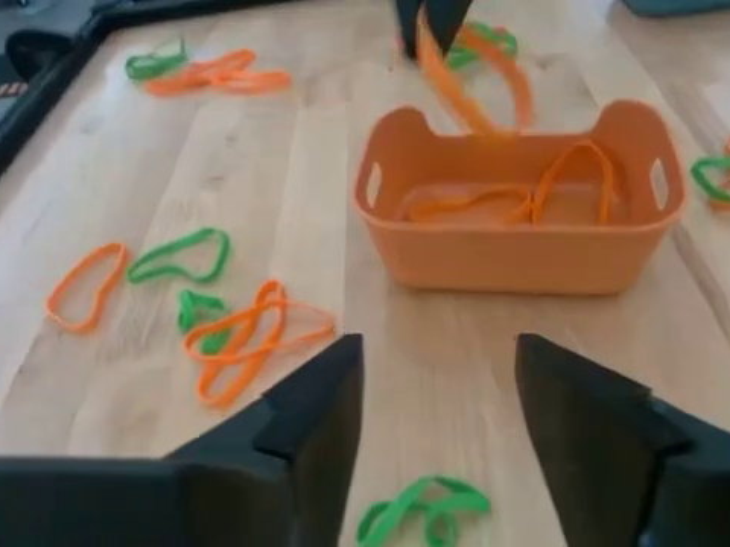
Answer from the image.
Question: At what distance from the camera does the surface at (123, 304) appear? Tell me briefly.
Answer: In camera coordinates, the surface at (123, 304) has a depth of 0.309 m.

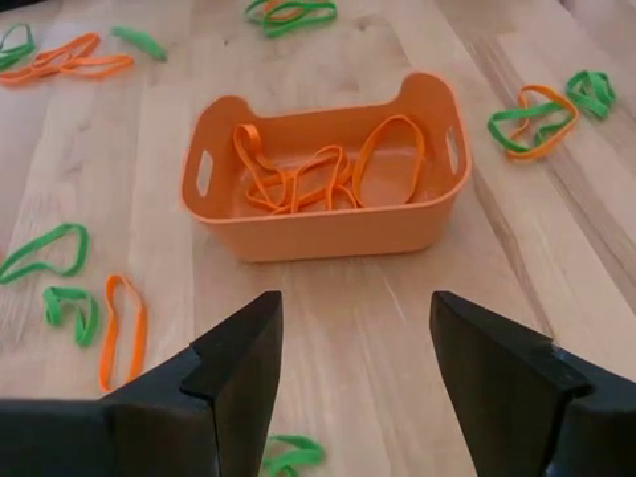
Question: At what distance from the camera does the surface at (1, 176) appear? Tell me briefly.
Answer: In camera coordinates, the surface at (1, 176) has a depth of 0.358 m.

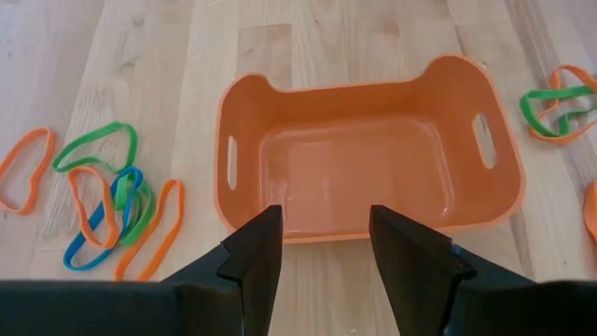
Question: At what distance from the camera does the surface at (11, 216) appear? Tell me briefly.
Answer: In camera coordinates, the surface at (11, 216) has a depth of 0.224 m.

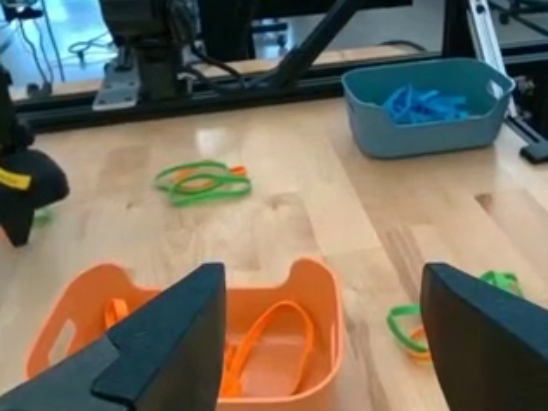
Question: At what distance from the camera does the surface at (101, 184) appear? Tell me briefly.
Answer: In camera coordinates, the surface at (101, 184) has a depth of 0.541 m.

